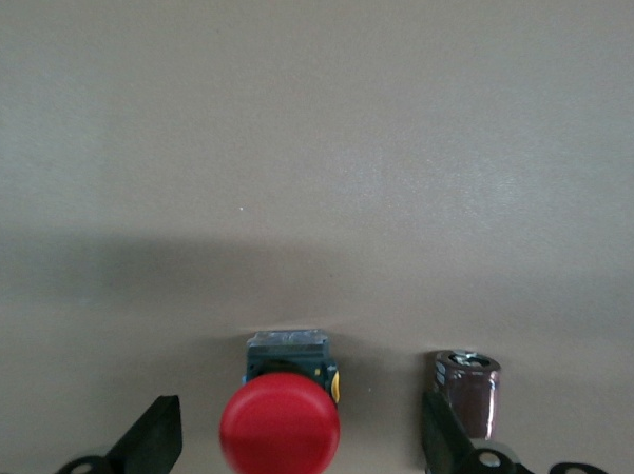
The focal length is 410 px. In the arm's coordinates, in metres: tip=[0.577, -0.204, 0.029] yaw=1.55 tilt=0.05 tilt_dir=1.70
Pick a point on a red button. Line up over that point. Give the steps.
Red button: pixel (280, 423)
Going straight down, the gripper lands at: (303, 403)
Error right in the image ≈ -0.006 m
Error up in the image ≈ 0.010 m (measured in the arm's xy plane; from this camera angle, the point appears below the landing spot)
Image right, in the arm's axes = (cos(yaw), sin(yaw)) = (cos(1.55), sin(1.55)) = (0.021, 1.000)
Image up, in the arm's axes = (-sin(yaw), cos(yaw)) = (-1.000, 0.021)
Move = error right × image right + error up × image up = -0.006 × (0.021, 1.000) + 0.010 × (-1.000, 0.021) = (-0.010, -0.006) m
Goal = tip + move = (0.577, -0.204) + (-0.010, -0.006) = (0.567, -0.210) m
Distance to move = √((-0.010)² + (-0.006)²) = 0.012 m
Lined up before the move (within 0.02 m)? 0.012 < 0.02, so yes
